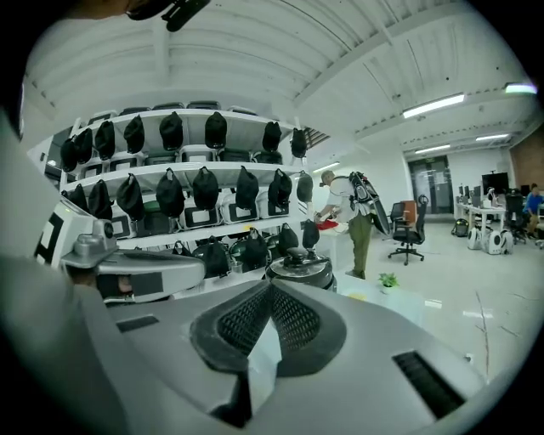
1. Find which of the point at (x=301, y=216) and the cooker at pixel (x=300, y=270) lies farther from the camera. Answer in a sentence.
Comparing the point at (x=301, y=216) with the cooker at pixel (x=300, y=270), the object at greater depth is the point at (x=301, y=216).
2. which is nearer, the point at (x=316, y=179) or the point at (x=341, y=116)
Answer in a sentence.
Of the two, the point at (x=316, y=179) and the point at (x=341, y=116), the one nearest the camera is the point at (x=341, y=116).
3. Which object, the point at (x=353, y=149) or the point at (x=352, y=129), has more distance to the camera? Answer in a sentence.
Comparing how far the point at (x=353, y=149) and the point at (x=352, y=129) are from the camera, the farther is the point at (x=353, y=149).
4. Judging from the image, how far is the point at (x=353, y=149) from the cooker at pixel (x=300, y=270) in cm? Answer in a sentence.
In the real scene, the point at (x=353, y=149) and the cooker at pixel (x=300, y=270) are separated by 465 centimeters, point to point.
